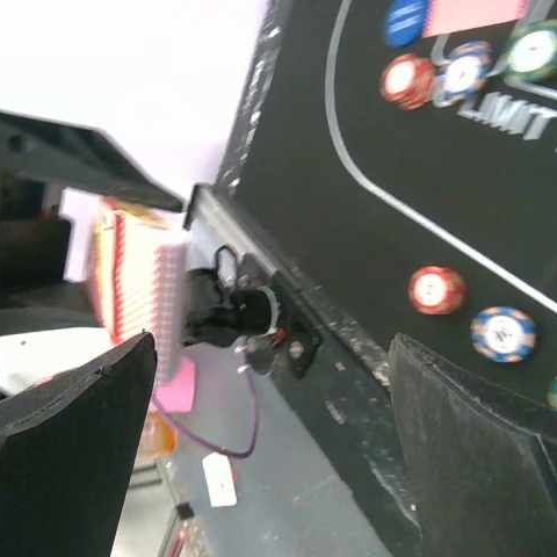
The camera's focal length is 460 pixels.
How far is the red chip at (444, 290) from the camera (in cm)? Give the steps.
Real size ≈ 4.6 cm
Opposite edges: (409, 290), (465, 290)
Size in pixels = 465 - 409 = 56 px
Depth = focal length × real size / size in pixels = 460 × 4.6 / 56 = 37.8 cm
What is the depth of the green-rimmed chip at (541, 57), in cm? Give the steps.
Real size ≈ 4.1 cm
Opposite edges: (530, 23), (548, 77)
Size in pixels = √((548 - 530)² + (77 - 23)²) = 57 px
Depth = focal length × real size / size in pixels = 460 × 4.1 / 57 = 33.1 cm
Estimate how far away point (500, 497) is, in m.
0.075
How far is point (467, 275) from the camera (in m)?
0.375
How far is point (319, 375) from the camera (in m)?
0.533
